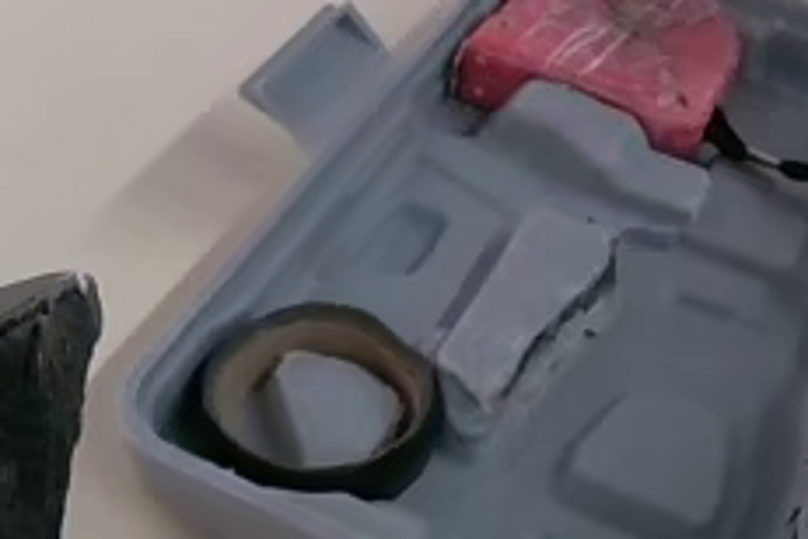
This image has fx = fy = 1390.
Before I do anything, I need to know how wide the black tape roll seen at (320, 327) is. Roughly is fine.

4 centimeters

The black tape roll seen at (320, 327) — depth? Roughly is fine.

25 centimeters

